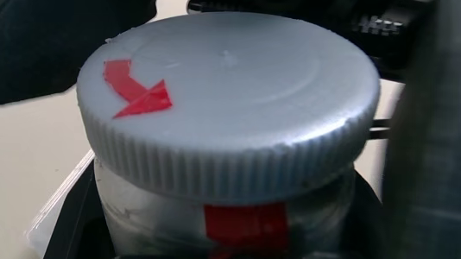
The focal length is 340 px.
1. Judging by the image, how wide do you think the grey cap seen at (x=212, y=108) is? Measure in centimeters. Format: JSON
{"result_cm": 5.4}
